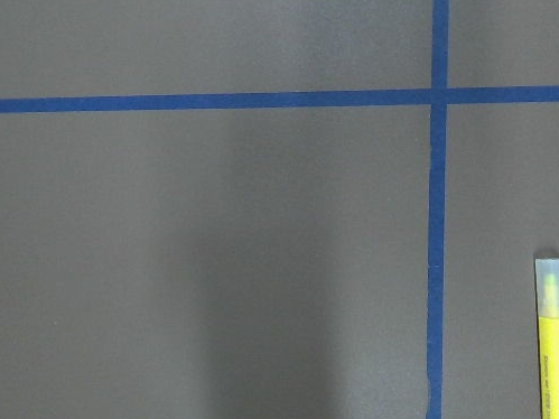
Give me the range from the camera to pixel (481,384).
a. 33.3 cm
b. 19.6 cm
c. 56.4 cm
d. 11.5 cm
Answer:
a. 33.3 cm
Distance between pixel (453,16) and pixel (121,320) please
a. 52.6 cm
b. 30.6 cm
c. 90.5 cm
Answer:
b. 30.6 cm
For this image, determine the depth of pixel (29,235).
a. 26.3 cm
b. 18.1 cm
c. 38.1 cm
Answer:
c. 38.1 cm
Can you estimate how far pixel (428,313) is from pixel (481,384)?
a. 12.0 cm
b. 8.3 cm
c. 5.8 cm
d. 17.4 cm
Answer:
c. 5.8 cm
